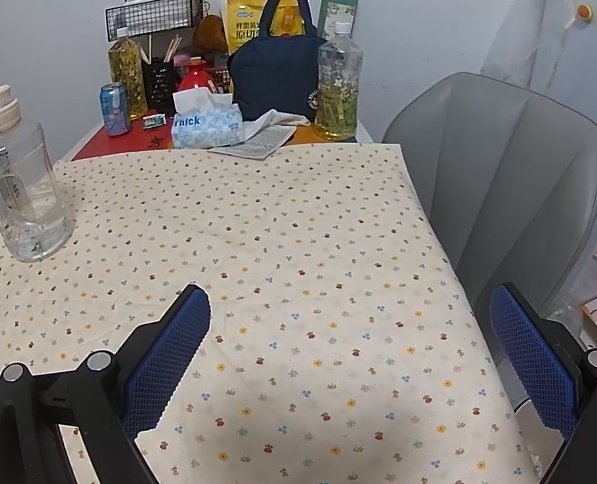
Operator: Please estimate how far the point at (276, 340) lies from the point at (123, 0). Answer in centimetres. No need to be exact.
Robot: 103 centimetres.
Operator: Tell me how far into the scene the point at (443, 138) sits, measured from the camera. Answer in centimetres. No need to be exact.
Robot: 67 centimetres.
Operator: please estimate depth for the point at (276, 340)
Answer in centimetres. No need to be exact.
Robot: 34 centimetres.
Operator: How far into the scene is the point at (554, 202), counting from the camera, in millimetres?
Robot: 491 millimetres.
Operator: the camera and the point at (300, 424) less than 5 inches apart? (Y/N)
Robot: N.
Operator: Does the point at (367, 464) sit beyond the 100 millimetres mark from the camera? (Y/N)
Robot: Y.
